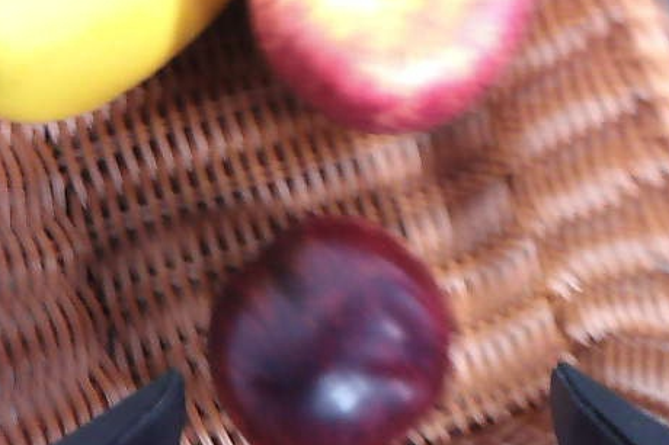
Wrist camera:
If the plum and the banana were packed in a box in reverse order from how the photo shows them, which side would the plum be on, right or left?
Left
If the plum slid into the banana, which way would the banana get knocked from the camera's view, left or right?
Left
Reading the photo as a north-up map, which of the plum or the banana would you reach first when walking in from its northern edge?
The banana
